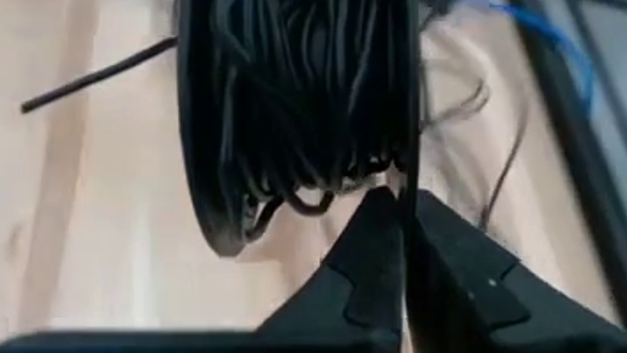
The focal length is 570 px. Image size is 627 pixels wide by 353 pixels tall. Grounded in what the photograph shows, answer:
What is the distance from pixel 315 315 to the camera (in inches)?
2.45

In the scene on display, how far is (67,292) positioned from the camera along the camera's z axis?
0.255 meters

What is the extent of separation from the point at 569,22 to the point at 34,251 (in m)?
1.922

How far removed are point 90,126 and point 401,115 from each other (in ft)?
0.757

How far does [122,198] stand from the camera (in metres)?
0.281

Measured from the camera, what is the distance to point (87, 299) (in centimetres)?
25.7

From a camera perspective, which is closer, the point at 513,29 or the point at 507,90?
the point at 507,90

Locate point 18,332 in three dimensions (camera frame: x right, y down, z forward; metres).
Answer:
(-0.119, 0.063, 0.243)

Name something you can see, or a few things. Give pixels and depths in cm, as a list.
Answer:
- black spool [297, 82]: 10.3 cm

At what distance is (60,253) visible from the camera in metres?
0.262

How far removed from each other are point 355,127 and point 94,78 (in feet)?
0.781

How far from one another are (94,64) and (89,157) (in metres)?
0.057

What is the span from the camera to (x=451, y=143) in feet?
1.168

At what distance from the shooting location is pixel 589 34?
182.0cm

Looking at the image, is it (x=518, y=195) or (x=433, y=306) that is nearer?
(x=433, y=306)

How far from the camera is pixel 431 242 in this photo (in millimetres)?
81

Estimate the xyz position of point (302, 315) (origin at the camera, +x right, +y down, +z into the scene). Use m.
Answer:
(-0.001, 0.015, 0.062)

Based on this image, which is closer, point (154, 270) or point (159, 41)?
point (154, 270)
